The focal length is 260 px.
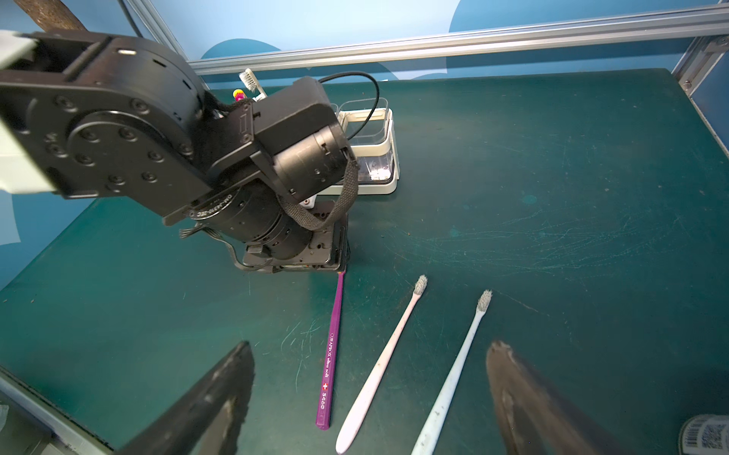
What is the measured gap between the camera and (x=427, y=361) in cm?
28.0

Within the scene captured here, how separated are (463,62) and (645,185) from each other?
37.6 centimetres

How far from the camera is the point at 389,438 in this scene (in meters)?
0.249

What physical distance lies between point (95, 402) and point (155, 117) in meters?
0.400

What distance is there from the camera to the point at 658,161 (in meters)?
0.365

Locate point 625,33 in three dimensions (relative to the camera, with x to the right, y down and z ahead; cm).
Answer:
(42.9, -27.3, 41.7)

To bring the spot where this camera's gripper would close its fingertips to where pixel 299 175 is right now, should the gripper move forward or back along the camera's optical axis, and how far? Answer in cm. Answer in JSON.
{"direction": "forward", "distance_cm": 9.9}

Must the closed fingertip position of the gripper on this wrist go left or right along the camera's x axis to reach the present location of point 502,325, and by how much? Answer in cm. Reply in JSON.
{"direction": "right", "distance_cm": 15.3}

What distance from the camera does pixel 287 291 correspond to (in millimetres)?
360

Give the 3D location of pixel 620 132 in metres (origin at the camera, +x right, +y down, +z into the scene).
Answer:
(0.410, -0.119, 0.407)

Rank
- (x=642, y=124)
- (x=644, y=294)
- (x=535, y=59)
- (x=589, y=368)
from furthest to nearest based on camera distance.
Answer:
1. (x=535, y=59)
2. (x=642, y=124)
3. (x=644, y=294)
4. (x=589, y=368)

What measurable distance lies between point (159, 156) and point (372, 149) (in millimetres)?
256

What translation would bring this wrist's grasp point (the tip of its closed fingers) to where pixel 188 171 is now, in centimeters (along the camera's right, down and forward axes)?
(-11.2, -7.5, 6.5)

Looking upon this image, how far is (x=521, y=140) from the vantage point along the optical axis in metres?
0.438

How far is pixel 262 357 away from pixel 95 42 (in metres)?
0.310

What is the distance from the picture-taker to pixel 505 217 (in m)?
0.362

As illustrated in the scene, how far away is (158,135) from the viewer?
0.146m

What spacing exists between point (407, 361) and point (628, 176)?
1.285 ft

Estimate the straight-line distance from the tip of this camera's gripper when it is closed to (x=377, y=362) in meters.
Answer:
0.219

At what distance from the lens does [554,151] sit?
0.412m

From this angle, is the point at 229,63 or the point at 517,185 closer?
the point at 517,185

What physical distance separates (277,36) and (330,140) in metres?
0.613

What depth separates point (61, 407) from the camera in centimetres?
32.7

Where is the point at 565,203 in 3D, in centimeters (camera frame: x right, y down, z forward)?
(28.0, -1.1, 35.6)

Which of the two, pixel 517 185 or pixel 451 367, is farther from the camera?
pixel 517 185

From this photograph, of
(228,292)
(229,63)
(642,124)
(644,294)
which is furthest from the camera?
(229,63)

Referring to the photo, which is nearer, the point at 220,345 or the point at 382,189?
the point at 220,345
